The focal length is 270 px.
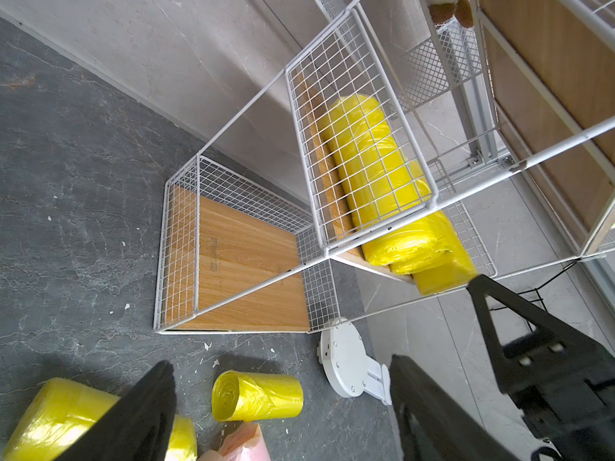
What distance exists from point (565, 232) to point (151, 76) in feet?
1.97

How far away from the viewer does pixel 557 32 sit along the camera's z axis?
0.17 meters

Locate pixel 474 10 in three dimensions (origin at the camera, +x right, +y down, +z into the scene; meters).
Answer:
(0.159, -0.197, 0.269)

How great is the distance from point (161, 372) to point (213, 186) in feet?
1.34

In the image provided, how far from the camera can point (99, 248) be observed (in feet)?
0.93

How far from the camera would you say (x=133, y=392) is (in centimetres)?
7.5

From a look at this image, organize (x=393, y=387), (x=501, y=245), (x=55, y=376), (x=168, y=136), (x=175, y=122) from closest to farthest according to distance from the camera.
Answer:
(x=393, y=387) < (x=55, y=376) < (x=168, y=136) < (x=175, y=122) < (x=501, y=245)

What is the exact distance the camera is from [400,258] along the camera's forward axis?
21.8cm

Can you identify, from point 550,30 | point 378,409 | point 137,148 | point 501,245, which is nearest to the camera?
point 550,30

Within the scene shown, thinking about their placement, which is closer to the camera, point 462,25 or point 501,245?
point 462,25

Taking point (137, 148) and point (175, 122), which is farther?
point (175, 122)

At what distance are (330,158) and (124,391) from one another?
293 mm

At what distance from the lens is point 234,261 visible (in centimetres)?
42.6

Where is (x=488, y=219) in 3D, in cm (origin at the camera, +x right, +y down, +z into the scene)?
(44.5, -2.6, 71.3)

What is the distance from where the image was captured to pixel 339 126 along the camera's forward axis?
0.24m

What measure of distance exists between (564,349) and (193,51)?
1.664 ft

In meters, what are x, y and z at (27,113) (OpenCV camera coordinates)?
(-0.308, -0.120, 0.268)

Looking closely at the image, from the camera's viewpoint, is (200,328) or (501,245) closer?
(200,328)

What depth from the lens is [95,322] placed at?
25.8 centimetres

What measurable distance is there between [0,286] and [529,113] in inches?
19.77

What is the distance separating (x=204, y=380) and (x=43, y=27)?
0.48 meters

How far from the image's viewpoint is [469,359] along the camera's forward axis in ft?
2.19

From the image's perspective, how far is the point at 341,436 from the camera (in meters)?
0.50
